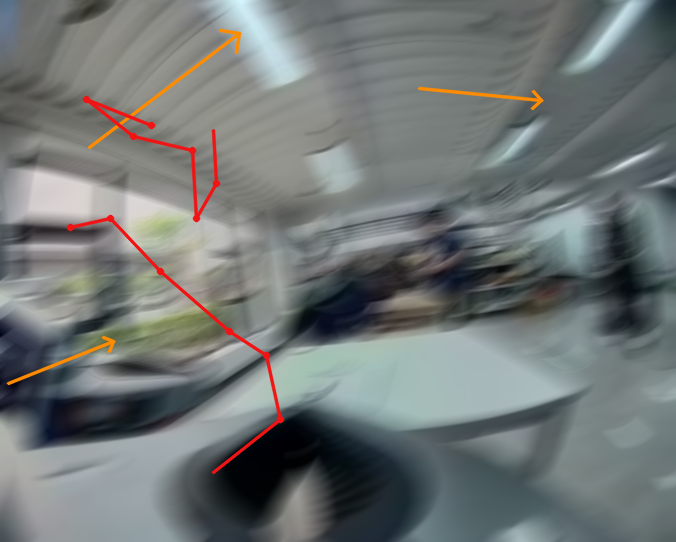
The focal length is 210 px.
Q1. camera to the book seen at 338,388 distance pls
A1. Approximately 1.5 feet.

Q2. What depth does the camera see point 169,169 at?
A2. Approximately 6.2 feet.

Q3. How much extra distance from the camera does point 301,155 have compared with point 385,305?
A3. Approximately 2.9 feet.

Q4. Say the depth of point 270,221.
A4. Approximately 13.9 feet.

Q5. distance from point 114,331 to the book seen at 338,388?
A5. Approximately 7.1 feet.

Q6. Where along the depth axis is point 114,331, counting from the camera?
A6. Approximately 3.9 feet.

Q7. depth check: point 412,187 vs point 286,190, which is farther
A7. Point 412,187.

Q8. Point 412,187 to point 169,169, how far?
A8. Approximately 14.8 feet.

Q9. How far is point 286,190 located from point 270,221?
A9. Approximately 2.5 feet.

